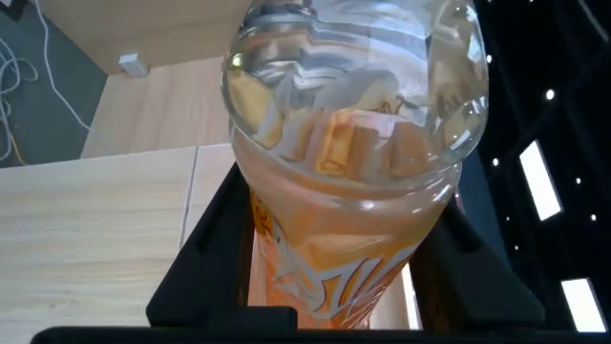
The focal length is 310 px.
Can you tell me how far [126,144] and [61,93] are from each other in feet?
0.96

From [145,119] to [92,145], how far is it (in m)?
0.22

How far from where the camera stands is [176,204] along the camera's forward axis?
1.347 ft

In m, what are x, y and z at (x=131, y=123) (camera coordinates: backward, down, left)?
(-1.185, -0.180, 0.662)

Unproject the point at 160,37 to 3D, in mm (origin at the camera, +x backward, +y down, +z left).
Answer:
(-1186, -508, 550)

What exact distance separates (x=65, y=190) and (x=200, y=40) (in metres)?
0.92

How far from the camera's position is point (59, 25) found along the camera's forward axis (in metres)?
1.13

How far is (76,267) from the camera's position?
39.8cm

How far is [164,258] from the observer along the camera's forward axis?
1.246ft

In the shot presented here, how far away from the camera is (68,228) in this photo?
427 mm

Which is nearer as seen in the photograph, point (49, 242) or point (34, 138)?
point (49, 242)

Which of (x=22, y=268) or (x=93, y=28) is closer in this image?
(x=22, y=268)

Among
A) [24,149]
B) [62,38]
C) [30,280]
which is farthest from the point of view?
[62,38]

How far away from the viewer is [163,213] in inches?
16.07

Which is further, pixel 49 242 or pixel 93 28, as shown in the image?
pixel 93 28

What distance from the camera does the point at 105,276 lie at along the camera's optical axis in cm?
38.5

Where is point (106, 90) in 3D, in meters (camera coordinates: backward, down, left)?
(-1.303, -0.338, 0.834)

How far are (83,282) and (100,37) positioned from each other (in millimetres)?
1137

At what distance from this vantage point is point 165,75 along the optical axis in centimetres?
127.6

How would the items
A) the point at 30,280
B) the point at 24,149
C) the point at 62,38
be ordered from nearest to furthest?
1. the point at 30,280
2. the point at 24,149
3. the point at 62,38

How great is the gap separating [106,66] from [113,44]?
131mm

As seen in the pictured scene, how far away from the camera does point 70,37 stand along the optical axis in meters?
1.18

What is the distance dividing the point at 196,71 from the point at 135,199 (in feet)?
3.13
